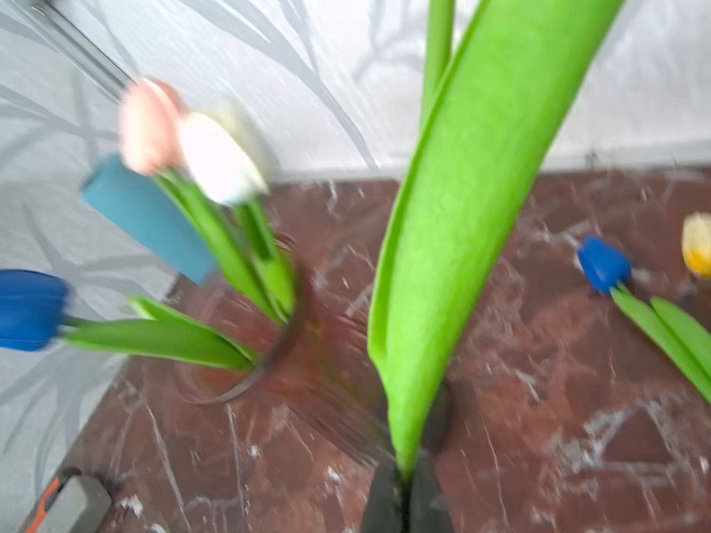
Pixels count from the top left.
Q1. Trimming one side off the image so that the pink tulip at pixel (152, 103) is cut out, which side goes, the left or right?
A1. left

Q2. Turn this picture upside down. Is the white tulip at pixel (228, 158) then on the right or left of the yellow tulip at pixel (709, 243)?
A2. right

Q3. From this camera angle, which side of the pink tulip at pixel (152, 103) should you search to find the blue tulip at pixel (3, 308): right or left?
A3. left

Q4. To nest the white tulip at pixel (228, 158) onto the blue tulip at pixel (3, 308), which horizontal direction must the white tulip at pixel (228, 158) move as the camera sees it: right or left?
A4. left

